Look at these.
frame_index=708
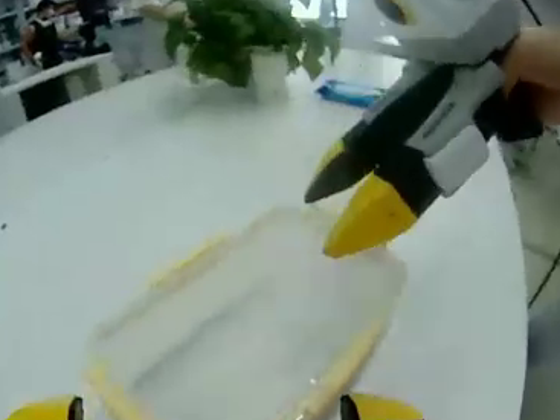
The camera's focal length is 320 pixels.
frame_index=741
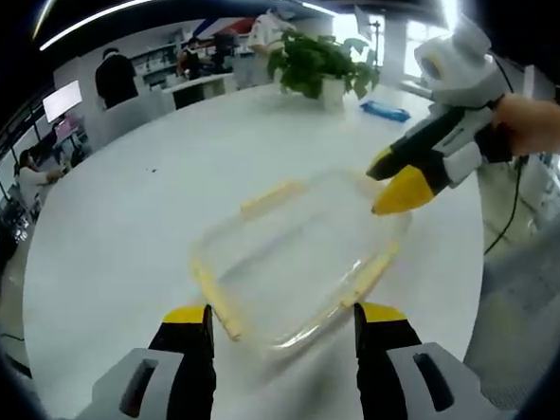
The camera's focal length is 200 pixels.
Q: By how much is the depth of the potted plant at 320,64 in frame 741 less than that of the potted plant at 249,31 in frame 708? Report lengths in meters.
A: 0.085m
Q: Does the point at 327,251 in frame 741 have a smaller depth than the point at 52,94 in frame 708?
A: yes
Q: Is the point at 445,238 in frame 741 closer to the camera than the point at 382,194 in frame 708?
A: no
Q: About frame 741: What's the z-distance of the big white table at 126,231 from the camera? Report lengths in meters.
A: about 0.249m
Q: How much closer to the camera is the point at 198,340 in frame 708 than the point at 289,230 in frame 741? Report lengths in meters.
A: 0.030m
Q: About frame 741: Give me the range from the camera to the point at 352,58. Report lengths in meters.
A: about 0.483m
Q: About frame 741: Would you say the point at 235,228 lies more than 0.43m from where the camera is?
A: no
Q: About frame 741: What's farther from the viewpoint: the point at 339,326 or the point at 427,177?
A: the point at 339,326
